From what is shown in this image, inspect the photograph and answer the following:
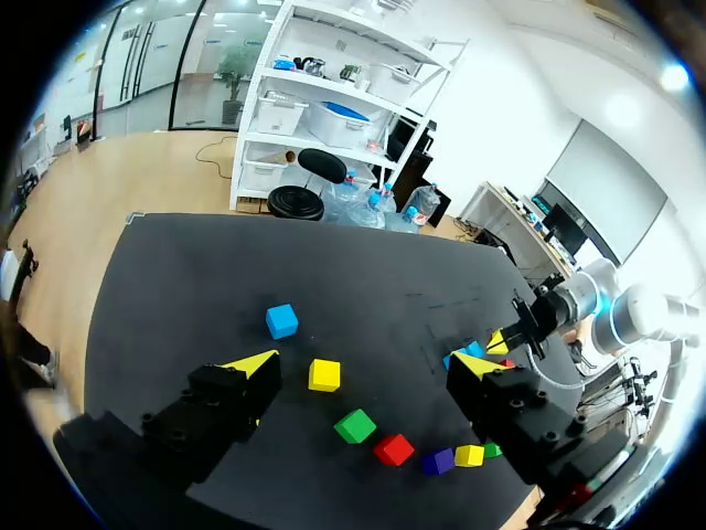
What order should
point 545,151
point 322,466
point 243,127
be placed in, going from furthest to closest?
point 545,151
point 243,127
point 322,466

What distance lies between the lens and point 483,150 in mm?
2214

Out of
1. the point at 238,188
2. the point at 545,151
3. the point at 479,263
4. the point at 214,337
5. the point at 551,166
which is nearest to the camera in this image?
the point at 214,337

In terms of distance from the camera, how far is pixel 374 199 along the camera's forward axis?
1304mm

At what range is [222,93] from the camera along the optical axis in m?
1.938

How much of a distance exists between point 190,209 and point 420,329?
1670 mm

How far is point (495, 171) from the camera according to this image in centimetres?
245.0

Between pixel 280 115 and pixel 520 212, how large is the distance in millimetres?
2638

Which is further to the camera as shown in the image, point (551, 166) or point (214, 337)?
point (551, 166)

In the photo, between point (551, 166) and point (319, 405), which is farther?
point (551, 166)

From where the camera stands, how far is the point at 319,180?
1.436 meters

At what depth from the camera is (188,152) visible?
5.432 ft

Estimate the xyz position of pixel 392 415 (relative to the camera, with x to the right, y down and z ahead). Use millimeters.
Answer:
(37, 189, 257)

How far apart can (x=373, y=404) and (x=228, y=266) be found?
28.0 centimetres

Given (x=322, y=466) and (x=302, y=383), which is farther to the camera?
(x=302, y=383)

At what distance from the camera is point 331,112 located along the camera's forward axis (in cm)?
115.0

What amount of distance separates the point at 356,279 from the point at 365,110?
5.708ft

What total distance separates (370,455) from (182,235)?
41.9cm

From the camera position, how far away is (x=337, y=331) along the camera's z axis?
0.314 metres

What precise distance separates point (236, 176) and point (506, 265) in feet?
5.159

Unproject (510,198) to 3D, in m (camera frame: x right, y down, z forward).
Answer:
(1.916, -0.938, 2.505)

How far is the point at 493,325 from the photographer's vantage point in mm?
476

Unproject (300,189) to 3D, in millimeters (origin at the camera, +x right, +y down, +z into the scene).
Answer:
(-359, -456, 1228)
